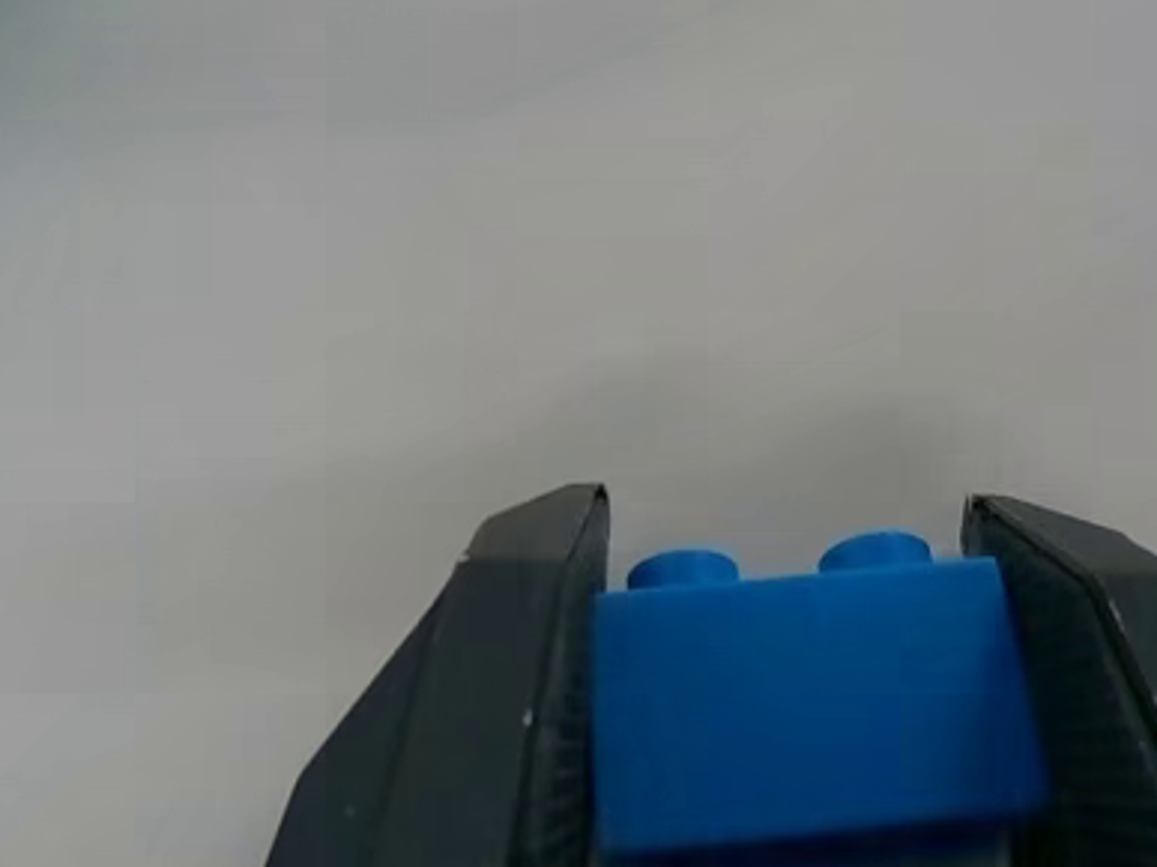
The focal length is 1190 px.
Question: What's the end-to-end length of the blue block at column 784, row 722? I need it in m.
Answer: ~0.032 m

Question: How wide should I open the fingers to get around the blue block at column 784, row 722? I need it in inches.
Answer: ~0.8 in

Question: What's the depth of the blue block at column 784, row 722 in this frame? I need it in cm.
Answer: ~8.1 cm

